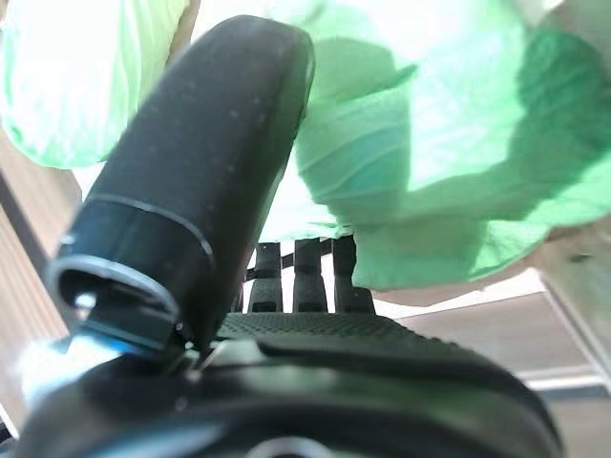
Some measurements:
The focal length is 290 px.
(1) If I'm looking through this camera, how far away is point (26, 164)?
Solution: The depth of point (26, 164) is 238 millimeters.
